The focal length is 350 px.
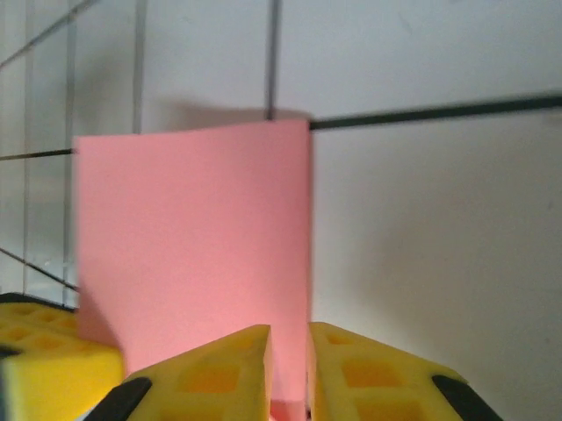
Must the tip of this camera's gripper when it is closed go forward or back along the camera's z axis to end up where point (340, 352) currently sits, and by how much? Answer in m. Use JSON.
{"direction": "back", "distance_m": 0.020}

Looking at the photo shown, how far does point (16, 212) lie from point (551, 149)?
0.421 meters

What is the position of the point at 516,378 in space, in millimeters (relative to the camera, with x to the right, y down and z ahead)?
(56, 39, 81)

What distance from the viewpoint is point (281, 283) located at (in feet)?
0.405

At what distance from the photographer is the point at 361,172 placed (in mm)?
107

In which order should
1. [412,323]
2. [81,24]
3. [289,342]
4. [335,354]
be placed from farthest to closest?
[81,24], [289,342], [412,323], [335,354]

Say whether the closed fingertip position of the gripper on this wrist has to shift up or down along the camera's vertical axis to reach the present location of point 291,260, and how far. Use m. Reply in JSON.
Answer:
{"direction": "up", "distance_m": 0.018}

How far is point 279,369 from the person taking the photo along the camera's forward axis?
12.5 centimetres

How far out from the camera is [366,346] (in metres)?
0.075

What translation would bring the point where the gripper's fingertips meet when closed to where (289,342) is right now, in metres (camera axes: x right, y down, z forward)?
(0.001, 0.011, 0.029)

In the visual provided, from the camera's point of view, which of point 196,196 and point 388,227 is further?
point 196,196

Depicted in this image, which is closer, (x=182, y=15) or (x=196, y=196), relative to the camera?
(x=196, y=196)

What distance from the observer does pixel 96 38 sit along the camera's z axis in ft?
0.737

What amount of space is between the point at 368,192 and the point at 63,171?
249mm

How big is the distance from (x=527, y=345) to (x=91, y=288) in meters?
0.149

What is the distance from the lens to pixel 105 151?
138 millimetres

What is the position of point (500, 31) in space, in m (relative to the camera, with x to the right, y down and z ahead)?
(0.053, -0.044, 0.083)

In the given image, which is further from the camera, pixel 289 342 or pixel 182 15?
pixel 182 15

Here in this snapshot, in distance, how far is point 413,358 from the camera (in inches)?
2.73

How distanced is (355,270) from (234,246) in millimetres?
46

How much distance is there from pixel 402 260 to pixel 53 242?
283 millimetres

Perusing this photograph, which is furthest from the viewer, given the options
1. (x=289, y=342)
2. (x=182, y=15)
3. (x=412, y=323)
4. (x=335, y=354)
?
(x=182, y=15)

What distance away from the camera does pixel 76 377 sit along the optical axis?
0.128 meters

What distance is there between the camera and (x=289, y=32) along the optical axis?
0.124m

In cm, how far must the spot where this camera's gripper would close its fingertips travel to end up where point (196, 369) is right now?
3.0

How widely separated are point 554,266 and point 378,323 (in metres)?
0.047

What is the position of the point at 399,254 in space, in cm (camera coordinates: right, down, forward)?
(3.4, 1.2, 9.9)
